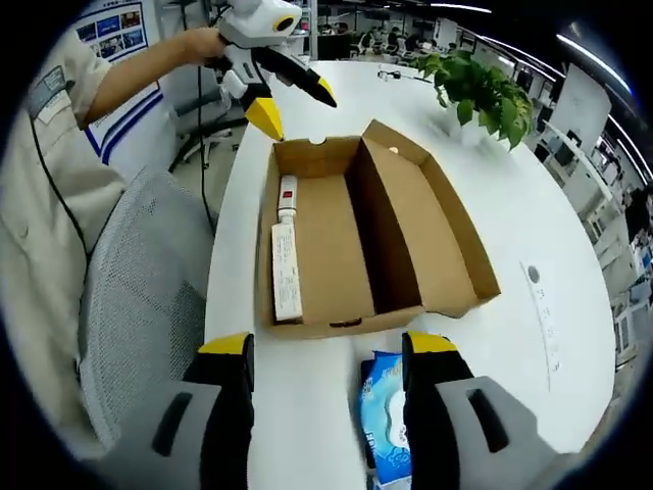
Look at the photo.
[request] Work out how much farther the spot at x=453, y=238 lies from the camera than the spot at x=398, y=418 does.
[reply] The depth gap between the spot at x=398, y=418 and the farther spot at x=453, y=238 is 5.5 inches.
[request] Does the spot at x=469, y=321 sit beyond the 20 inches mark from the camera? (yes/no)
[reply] No.
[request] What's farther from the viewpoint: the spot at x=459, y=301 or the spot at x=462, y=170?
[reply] Of the spot at x=459, y=301 and the spot at x=462, y=170, the one farther from the camera is the spot at x=462, y=170.
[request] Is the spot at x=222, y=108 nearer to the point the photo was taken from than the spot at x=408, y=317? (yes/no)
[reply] No.
